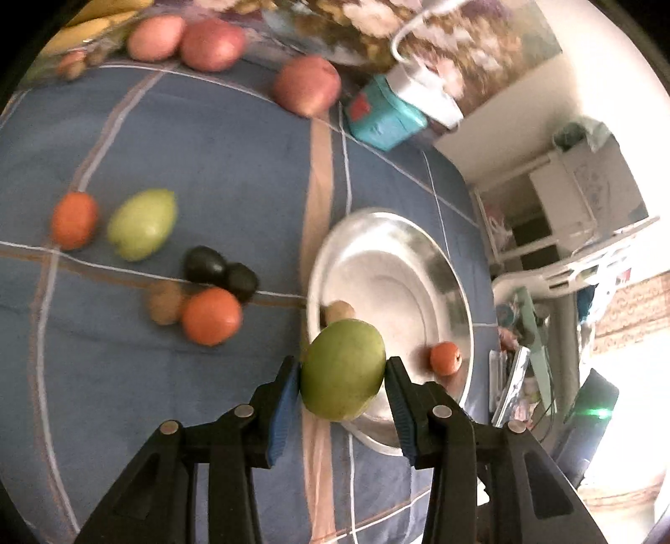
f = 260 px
[request] which of the surface at (477, 358) and the surface at (303, 137) does the camera see from farther away
Use a full sentence.
[reply] Between the surface at (303, 137) and the surface at (477, 358), the one that lies farther from the camera is the surface at (477, 358).
[request] So how far is the surface at (119, 309) from the surface at (303, 137) in inches? Round it. Use a full sentence.
[reply] In the real scene, the surface at (119, 309) and the surface at (303, 137) are separated by 9 inches, point to point.
[request] How far back from the lens is the surface at (521, 168) in inches? Round it. Use a full sentence.
[reply] Along the camera's viewing axis, the surface at (521, 168) is 18 inches out.
[request] Using depth, how far is the surface at (521, 168) from the surface at (344, 440) in inches? Round it. Use a full sentence.
[reply] Measured point to point, the surface at (521, 168) and the surface at (344, 440) are 27 inches apart.
[request] In terms of depth, which comes first from the camera: the surface at (330, 270) or the surface at (119, 309)? Use a full sentence.
[reply] Weighing the surface at (330, 270) against the surface at (119, 309) for camera distance, the nearer is the surface at (119, 309).
[request] Seen from the camera, which is farther off, the surface at (532, 177) or the surface at (344, 440)? Use a full sentence.
[reply] Of the two, the surface at (532, 177) and the surface at (344, 440), the farther is the surface at (532, 177).
[request] The surface at (532, 177) to the surface at (330, 270), how far in inches? Round it. Use a full sentence.
[reply] The surface at (532, 177) and the surface at (330, 270) sit about 24 inches from each other.
